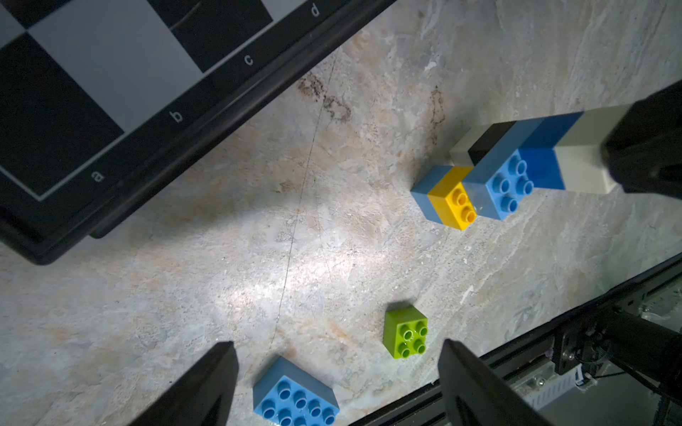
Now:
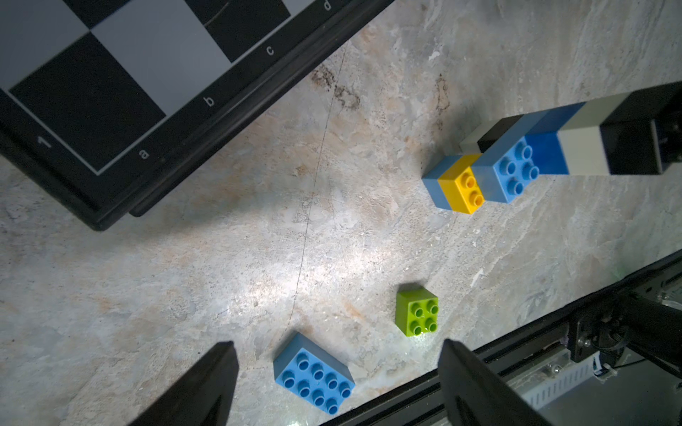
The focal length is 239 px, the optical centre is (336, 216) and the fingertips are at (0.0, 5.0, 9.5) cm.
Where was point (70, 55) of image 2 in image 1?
[0, 60]
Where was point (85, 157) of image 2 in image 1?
[23, 180]
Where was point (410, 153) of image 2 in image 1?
[402, 168]
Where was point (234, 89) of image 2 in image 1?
[205, 104]
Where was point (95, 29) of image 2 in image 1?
[33, 29]
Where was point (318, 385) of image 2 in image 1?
[300, 413]
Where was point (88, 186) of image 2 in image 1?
[28, 213]
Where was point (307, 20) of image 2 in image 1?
[291, 27]
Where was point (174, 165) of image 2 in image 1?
[135, 188]
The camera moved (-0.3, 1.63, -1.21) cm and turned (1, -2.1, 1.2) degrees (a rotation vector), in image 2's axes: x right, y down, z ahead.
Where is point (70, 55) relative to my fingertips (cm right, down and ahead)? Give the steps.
Same point in image 1: (0, 60)
Lens distortion: small
Without the rotation = (0, 60) rotated by (-1, 2.1, -1.2) degrees = (25, 80)
Parallax in x = 25 - 70 = -45 px
Pixels from centre = 25 - 336 = -311 px
Depth = (focal length * move right - pixels from centre * move ahead) / parallax = (239 * (-0.3) - (-311) * (-1.21)) / (-45) = (-71.7 - 376.31) / (-45) = -448.01 / (-45) = 10.0 cm
Right of the camera ≈ -11.1 cm
Down from the camera ≈ -6.3 cm
From the fingertips = (right, down, depth) - fingertips = (-11.1, -6.3, 10.0) - (0.0, 5.0, 9.5) = (-11.1, -11.3, 0.5) cm
Between the fingers? no
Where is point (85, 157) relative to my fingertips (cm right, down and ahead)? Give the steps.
Same point in image 1: (23, 180)
Lens distortion: small
Without the rotation = (23, 180) rotated by (-1, 2.1, -1.2) degrees = (46, 192)
Parallax in x = 46 - 85 = -39 px
Pixels from centre = 46 - 336 = -290 px
Depth = (focal length * move right - pixels from centre * move ahead) / parallax = (239 * (-0.3) - (-290) * (-1.21)) / (-39) = (-71.7 - 350.9) / (-39) = -422.6 / (-39) = 10.8 cm
Right of the camera = (x - centre x) * depth / focal length = (85 - 336) * 10.8 / 239 = -11.3 cm
Down from the camera = (y - centre y) * depth / focal length = (157 - 216) * 10.8 / 239 = -2.7 cm
From the fingertips = (right, down, depth) - fingertips = (-11.3, -2.7, 10.8) - (0.0, 5.0, 9.5) = (-11.3, -7.7, 1.3) cm
Between the fingers? no
